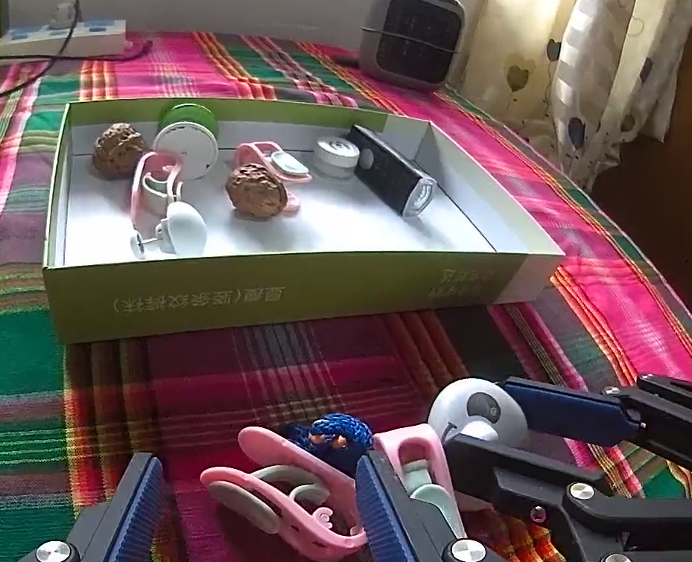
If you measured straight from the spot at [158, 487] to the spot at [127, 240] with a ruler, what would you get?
0.122 m
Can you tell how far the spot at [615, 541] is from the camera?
0.085 m
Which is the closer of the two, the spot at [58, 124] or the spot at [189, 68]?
The spot at [58, 124]
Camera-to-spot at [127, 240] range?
0.185 m
